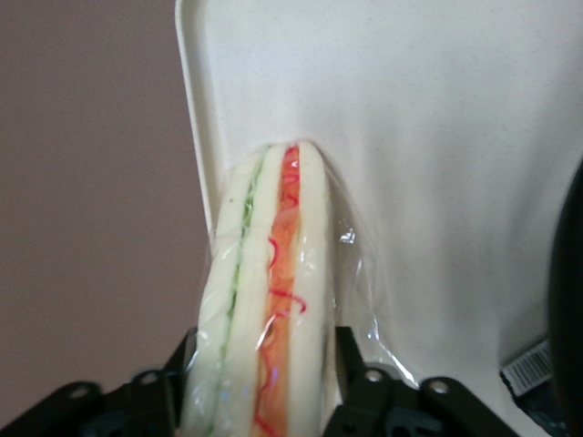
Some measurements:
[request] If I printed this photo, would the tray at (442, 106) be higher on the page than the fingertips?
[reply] Yes.
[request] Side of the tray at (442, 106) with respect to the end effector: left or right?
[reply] Right, that's it.
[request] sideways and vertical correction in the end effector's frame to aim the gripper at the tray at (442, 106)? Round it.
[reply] Go 8 centimetres to the right and 10 centimetres up.
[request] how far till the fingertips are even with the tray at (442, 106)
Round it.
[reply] Roughly 2 centimetres.
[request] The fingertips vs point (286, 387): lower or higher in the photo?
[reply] The fingertips are higher in the photo.
